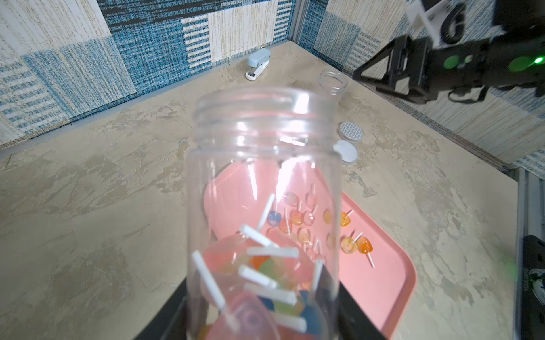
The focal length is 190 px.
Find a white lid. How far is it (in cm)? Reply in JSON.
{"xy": [343, 146], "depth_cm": 40.7}
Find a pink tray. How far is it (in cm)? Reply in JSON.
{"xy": [381, 287], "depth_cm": 27.3}
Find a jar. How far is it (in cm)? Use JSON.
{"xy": [258, 200], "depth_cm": 6.0}
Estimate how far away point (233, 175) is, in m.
0.061
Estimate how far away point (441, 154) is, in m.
0.449
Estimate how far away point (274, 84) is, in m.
0.508
